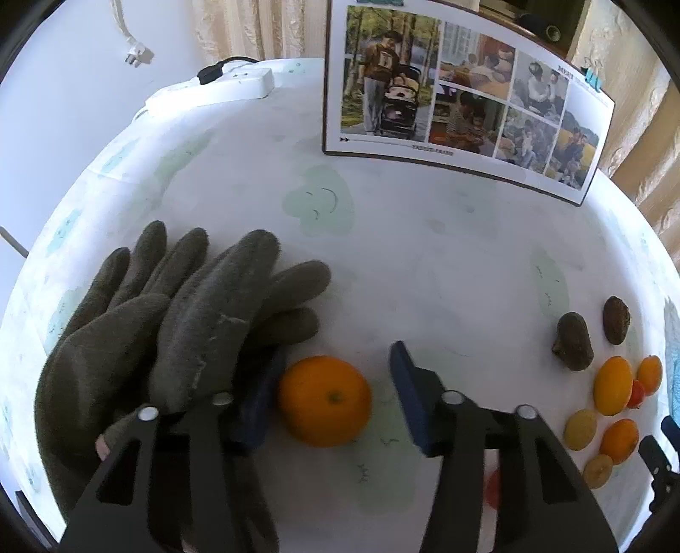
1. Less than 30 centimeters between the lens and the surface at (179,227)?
Yes
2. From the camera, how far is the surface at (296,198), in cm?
17.0 centimeters
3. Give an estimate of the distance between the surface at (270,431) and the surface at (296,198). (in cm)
14.2 centimeters
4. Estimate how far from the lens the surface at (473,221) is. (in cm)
16.9 centimeters
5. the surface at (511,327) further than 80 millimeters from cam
Yes
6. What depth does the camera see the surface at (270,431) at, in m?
0.108 meters
